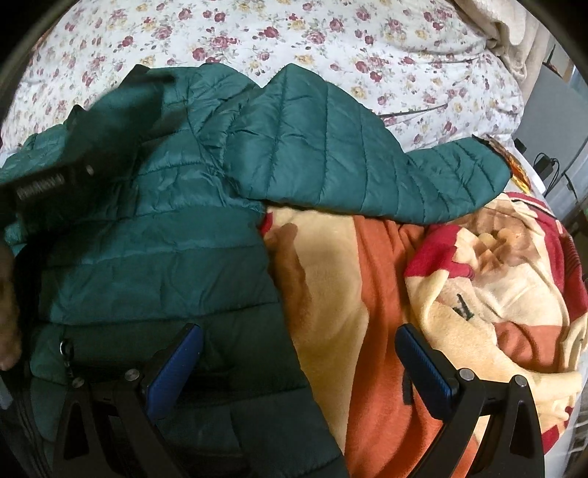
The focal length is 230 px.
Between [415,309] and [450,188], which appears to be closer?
[415,309]

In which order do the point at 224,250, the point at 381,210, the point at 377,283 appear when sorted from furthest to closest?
the point at 381,210, the point at 377,283, the point at 224,250

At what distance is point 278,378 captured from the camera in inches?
4.04

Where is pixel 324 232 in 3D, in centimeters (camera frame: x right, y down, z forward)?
(2.6, -2.5, 20.3)

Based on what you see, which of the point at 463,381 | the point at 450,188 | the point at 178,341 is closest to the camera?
the point at 463,381

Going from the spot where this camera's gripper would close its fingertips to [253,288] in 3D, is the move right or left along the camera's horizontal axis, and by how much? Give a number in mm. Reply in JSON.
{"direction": "left", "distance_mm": 26}

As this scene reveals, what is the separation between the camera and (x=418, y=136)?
31.9 cm

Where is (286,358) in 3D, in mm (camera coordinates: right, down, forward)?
(-5, 51, 110)

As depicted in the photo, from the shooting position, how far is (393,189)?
21.4 cm

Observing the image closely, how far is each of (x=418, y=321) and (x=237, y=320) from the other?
12.5 cm

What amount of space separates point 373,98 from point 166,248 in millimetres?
361

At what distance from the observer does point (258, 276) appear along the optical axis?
5.33 inches

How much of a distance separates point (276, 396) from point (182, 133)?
9.63 inches

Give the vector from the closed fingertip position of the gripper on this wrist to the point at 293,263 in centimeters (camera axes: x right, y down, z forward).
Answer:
(-0.3, -3.4, 4.3)

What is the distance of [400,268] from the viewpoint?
201mm

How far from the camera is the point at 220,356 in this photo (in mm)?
104

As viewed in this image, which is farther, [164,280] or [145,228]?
[145,228]

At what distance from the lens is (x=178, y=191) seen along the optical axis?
16.8 centimetres

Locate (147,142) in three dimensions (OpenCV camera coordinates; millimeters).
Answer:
(-160, -128, 181)

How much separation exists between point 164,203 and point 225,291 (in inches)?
4.05

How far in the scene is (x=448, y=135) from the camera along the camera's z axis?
318 mm

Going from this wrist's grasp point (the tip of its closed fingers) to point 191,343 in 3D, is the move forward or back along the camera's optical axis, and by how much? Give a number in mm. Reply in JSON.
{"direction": "back", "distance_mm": 38}

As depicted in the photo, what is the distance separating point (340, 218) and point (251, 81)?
0.707ft

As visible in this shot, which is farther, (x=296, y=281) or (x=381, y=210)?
(x=381, y=210)

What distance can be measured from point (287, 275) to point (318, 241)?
0.160ft

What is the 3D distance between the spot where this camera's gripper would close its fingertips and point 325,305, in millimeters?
34

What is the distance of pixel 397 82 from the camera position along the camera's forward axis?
27.3 centimetres
